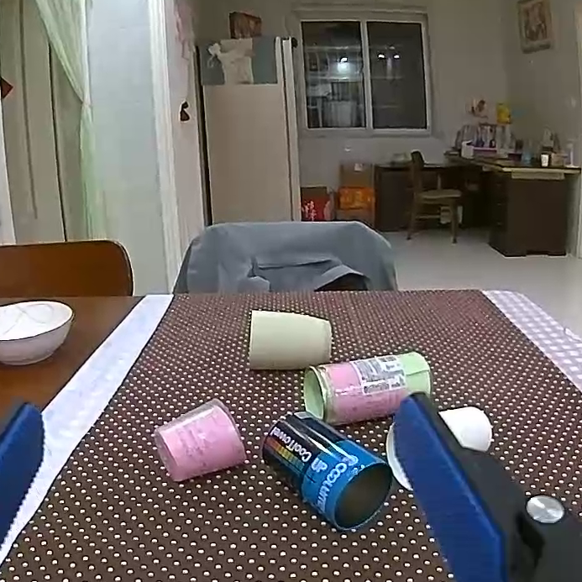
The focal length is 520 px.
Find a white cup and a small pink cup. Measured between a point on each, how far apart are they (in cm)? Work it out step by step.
White cup: pixel (284, 342), depth ≈ 64.8 cm
Small pink cup: pixel (200, 444), depth ≈ 44.7 cm
Gap in the image plane ≈ 12.0 cm
Depth gap = 64.8 − 44.7 = 20.1 cm
Straight-line distance = √(gap in the image plane² + depth gap²) = √(12.0² + 20.1²) = 23.4 cm
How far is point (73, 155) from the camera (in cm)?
250.1
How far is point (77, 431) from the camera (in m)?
0.552
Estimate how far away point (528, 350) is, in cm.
63.3
